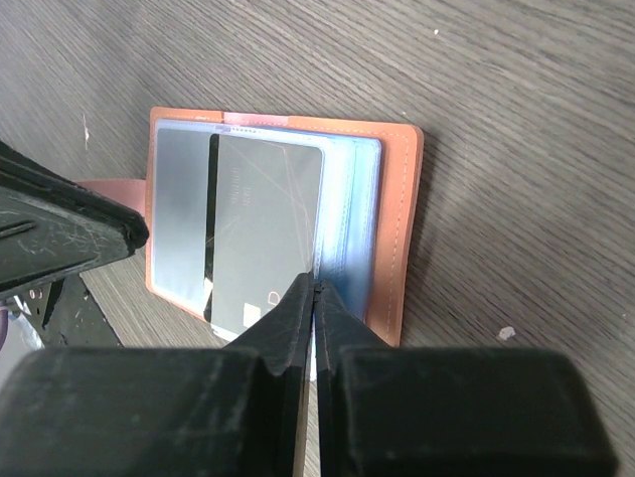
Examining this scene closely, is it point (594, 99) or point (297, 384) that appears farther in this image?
point (594, 99)

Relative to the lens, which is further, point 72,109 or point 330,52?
point 72,109

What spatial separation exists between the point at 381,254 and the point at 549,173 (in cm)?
5.5

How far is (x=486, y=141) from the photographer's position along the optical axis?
0.381 feet

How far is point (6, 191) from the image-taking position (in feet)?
0.47

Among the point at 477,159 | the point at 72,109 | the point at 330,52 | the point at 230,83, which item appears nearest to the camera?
the point at 477,159

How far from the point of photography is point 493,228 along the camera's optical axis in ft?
0.39

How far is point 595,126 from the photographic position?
10.0 centimetres

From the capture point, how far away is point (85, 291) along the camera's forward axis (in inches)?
11.50

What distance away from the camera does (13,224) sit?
5.91 inches

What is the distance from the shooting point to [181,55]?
196 mm

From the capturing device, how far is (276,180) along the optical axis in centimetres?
15.2

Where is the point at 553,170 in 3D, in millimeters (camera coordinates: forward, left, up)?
(107, -65, 19)

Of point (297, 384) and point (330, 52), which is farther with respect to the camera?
point (330, 52)

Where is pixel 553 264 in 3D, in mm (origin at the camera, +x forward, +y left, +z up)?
(109, -66, -7)

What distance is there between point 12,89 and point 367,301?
1.216 ft

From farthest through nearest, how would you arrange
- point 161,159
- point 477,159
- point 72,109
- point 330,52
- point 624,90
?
point 72,109
point 161,159
point 330,52
point 477,159
point 624,90

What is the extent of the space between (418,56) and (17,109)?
0.36 meters

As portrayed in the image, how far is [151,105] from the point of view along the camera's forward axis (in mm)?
216

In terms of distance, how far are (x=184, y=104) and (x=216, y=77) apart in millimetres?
27

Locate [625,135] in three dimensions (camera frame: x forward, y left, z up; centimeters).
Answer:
(9.7, -7.7, 2.6)

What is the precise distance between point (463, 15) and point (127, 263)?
0.23 meters

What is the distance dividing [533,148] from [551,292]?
0.04 m
